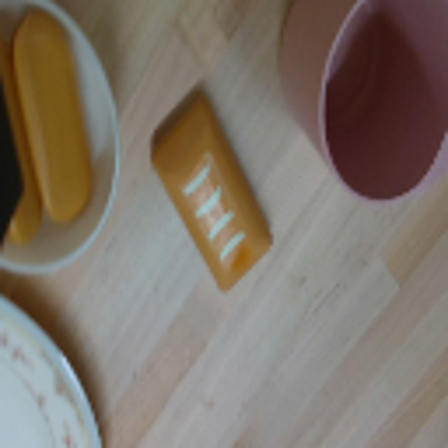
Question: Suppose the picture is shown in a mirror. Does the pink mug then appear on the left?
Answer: yes

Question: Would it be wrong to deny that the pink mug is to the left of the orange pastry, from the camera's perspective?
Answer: no

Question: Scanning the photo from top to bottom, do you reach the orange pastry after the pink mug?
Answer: yes

